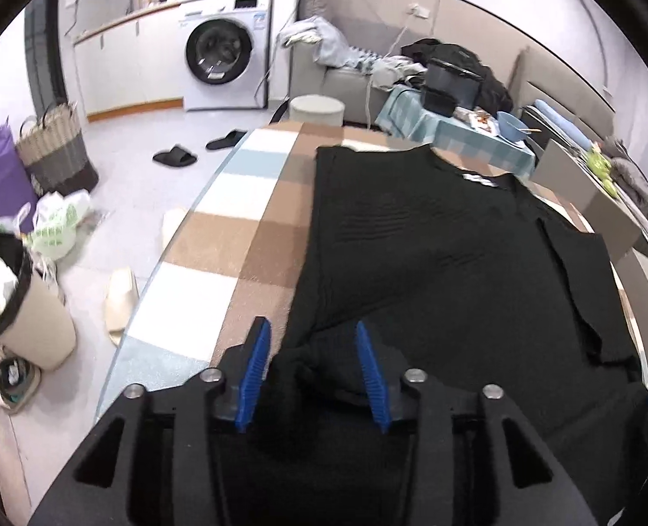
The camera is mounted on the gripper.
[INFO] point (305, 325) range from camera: 0.171 metres.
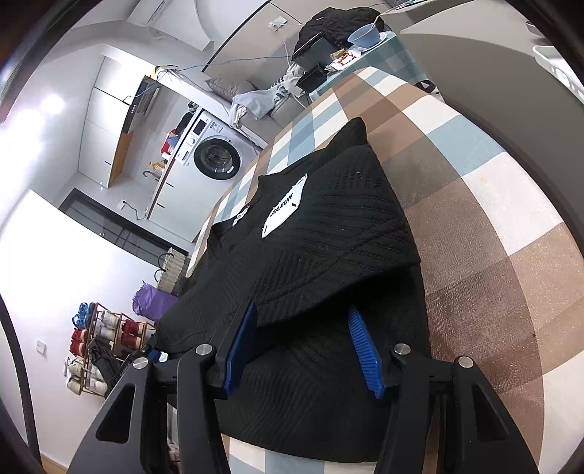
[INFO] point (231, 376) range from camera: 0.068 metres.
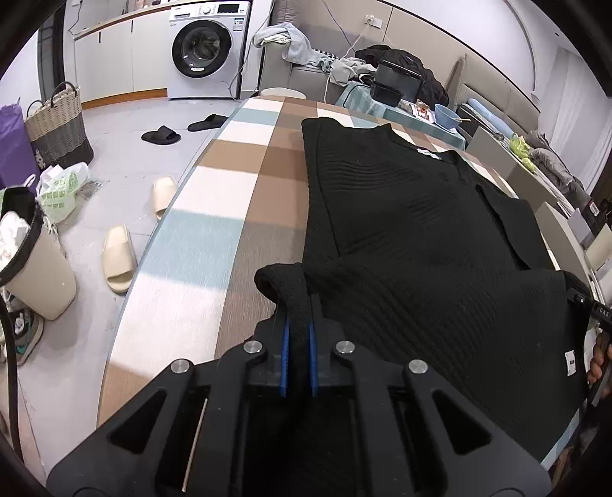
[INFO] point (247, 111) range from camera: 0.371 metres.
